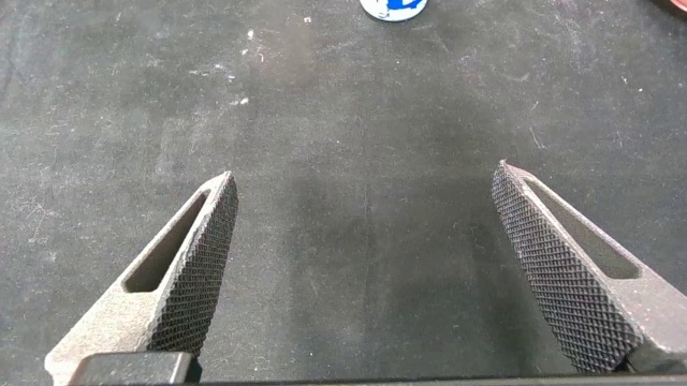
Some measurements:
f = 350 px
how far is the surface at column 305, row 23 from the surface at column 163, row 320 in real life

~22.3 centimetres

how far is the surface at column 391, row 207 from the surface at column 617, row 231 in real life

~12.6 centimetres

how far is the surface at column 257, row 320 from the surface at column 483, row 172 in real life

~15.2 centimetres

Say whether the surface at column 391, row 207 sits closer to the lens than the surface at column 305, row 23 does.

yes

Where along the depth axis is the surface at column 257, row 320, counting from the camera?

~18.2 centimetres

delta depth the surface at column 350, row 349 vs the surface at column 163, row 320?

~10.5 centimetres

